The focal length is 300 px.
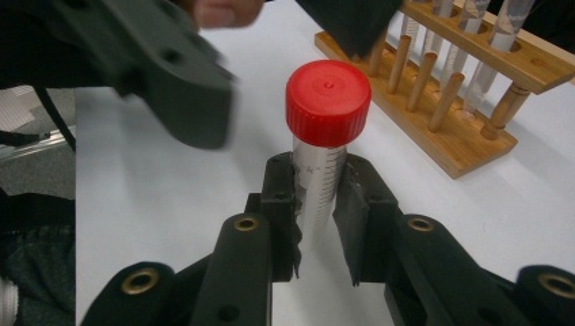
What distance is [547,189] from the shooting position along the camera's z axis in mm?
239

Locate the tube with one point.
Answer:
(319, 190)

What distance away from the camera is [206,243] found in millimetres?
217

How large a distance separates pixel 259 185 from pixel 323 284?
93mm

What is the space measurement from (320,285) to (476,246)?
11.7 cm

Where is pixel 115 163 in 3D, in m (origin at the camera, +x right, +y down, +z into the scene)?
(-0.155, 0.001, 0.266)

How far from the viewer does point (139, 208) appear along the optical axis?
23.7 cm

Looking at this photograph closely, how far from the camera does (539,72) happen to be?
0.20 metres

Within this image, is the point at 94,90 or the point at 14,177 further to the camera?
the point at 14,177

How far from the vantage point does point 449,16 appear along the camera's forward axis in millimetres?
248

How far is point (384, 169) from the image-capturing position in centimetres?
25.6

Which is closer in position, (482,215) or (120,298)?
(120,298)

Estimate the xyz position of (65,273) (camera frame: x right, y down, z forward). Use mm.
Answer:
(-206, 103, 273)

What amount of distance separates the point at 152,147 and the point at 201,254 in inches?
4.84

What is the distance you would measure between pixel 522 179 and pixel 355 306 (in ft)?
0.59

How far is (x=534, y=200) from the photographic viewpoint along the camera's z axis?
0.765ft

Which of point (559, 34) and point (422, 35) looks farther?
point (559, 34)

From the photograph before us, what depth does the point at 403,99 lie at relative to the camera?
11.32 inches
